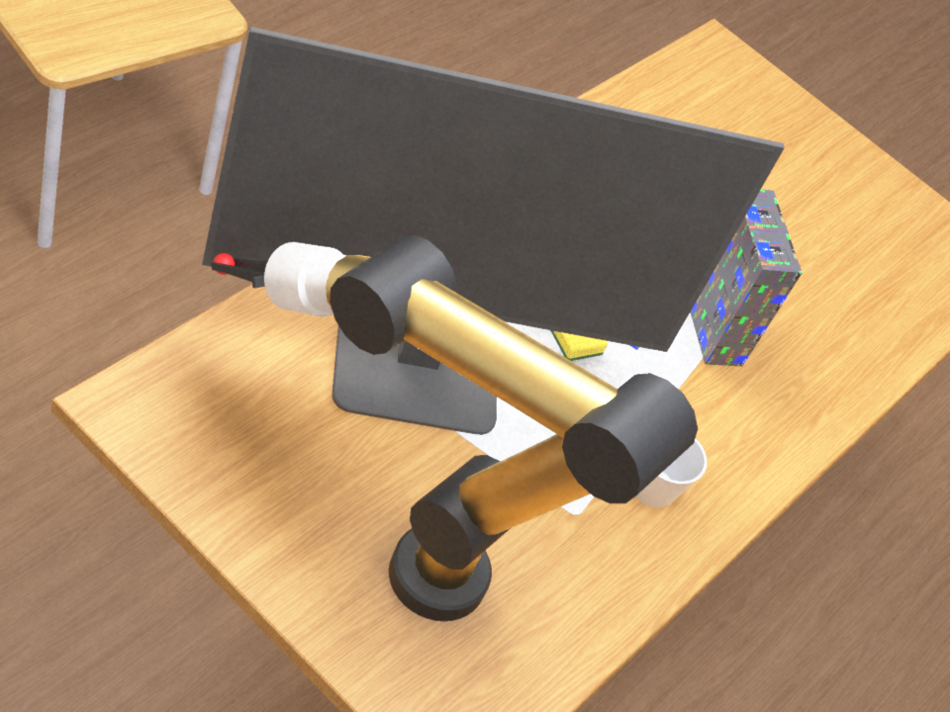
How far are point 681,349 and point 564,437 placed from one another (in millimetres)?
752

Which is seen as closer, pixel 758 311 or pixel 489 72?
pixel 758 311

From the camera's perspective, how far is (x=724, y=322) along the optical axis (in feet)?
7.207

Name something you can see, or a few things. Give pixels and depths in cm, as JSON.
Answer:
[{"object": "monitor", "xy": [486, 196], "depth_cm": 183.7}]

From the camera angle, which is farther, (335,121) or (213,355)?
(213,355)

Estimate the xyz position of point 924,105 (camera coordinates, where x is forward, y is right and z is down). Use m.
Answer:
(4.300, 1.228, -0.685)

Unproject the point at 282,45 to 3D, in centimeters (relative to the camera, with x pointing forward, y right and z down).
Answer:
(166.9, -20.4, -32.9)

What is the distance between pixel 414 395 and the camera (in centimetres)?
206.3

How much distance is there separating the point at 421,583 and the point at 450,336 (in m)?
0.386

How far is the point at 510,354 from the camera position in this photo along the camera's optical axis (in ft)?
5.185

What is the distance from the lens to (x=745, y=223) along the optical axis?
215.2 cm

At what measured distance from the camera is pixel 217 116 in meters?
3.215

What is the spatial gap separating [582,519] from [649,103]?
2.818 feet

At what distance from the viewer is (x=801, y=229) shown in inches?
98.24

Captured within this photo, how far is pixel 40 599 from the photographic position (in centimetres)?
269.8

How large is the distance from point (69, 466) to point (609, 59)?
73.56 inches

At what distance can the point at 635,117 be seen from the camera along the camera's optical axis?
1.741 m

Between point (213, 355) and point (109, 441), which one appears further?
point (213, 355)
